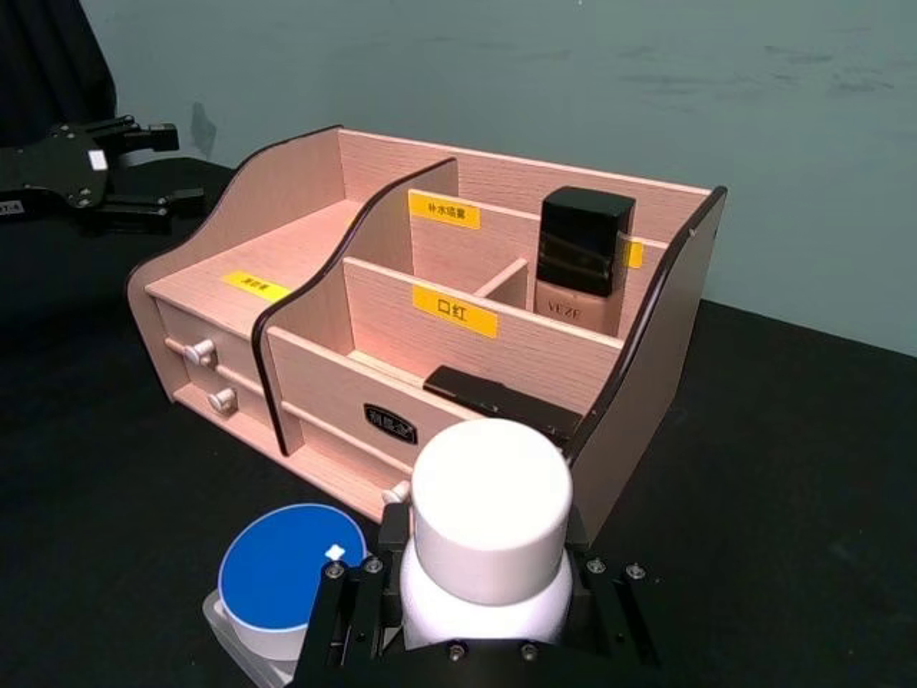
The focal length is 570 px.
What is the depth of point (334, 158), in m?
0.421
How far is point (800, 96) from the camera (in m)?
0.373
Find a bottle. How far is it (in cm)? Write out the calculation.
Location: (588, 222)
Edges: (539, 254), (622, 264)
Apparent size = √((622 - 539)² + (264 - 254)²) = 84 px
True size ≈ 3.8 cm
Distance = focal length · true size / apparent size = 570 · 3.8 / 84 = 25.8 cm
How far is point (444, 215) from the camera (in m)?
0.325
